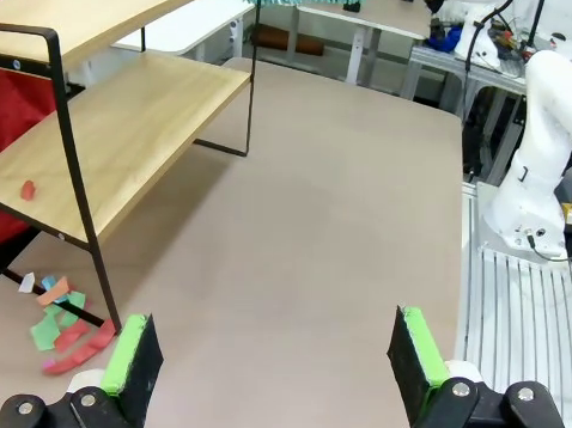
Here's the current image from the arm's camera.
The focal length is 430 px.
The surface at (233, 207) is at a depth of sixty-six centimetres.
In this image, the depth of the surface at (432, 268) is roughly sixty-two centimetres.
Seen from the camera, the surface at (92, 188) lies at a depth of forty-two centimetres.
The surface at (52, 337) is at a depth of forty-five centimetres.
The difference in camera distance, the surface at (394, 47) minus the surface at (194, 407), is two hundred eighty-three centimetres.
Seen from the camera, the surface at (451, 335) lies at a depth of fifty-four centimetres.
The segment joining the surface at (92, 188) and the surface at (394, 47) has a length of three hundred thirty-one centimetres.
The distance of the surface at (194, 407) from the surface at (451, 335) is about thirty-four centimetres.
